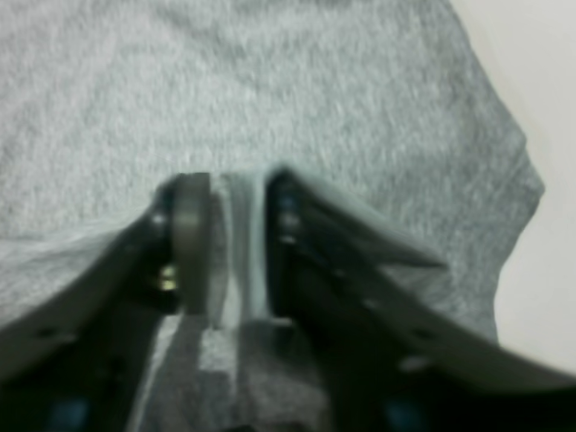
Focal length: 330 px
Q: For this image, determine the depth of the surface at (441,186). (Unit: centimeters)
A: 17.2 cm
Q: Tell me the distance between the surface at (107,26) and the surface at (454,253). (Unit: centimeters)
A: 23.1 cm
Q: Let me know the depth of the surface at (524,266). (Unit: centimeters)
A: 17.3 cm
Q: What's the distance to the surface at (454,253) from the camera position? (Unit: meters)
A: 0.164 m
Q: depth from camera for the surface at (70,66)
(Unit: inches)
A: 7.2 in
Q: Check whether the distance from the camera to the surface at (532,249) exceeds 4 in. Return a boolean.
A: true
